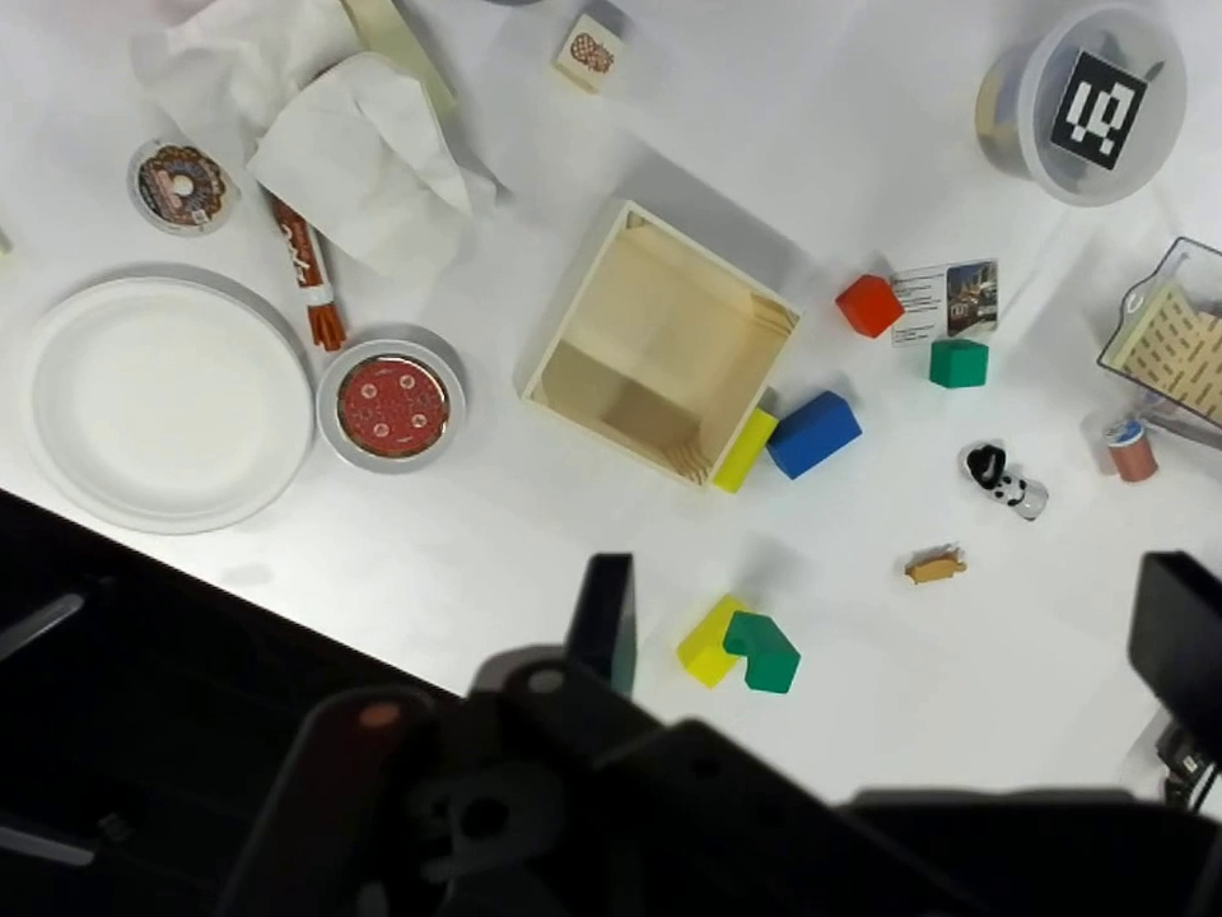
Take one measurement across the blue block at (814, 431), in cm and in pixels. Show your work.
True size ≈ 6.3 cm
Edges: (772, 460), (849, 408)
Apparent size = √((849 − 772)² + (460 − 408)²) = 93 px
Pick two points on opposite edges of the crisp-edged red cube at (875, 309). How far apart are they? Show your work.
True size ≈ 4.2 cm
Edges: (852, 280), (890, 328)
Apparent size = √((890 − 852)² + (328 − 280)²) = 61 px
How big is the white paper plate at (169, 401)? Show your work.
True size ≈ 15.6 cm
Edges: (169, 266), (169, 534)
Apparent size = 534 − 266 = 268 px
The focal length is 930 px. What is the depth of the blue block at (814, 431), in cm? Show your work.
Depth = focal length × true size / apparent size = 930 × 6.3 / 93 = 63.0 cm
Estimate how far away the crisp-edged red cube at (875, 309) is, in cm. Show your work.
Depth = focal length × true size / apparent size = 930 × 4.2 / 61 = 64.0 cm
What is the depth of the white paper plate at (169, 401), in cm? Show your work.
Depth = focal length × true size / apparent size = 930 × 15.6 / 268 = 54.1 cm
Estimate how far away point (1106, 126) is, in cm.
57.9
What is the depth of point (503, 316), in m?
0.583
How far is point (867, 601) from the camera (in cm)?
72.6
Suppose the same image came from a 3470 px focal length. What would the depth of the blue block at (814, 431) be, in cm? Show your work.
Depth = focal length × true size / apparent size = 3470 × 6.3 / 93 = 235.1 cm
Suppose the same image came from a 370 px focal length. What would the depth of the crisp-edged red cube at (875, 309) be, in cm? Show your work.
Depth = focal length × true size / apparent size = 370 × 4.2 / 61 = 25.5 cm
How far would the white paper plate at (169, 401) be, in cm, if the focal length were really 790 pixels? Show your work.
Depth = focal length × true size / apparent size = 790 × 15.6 / 268 = 46.0 cm
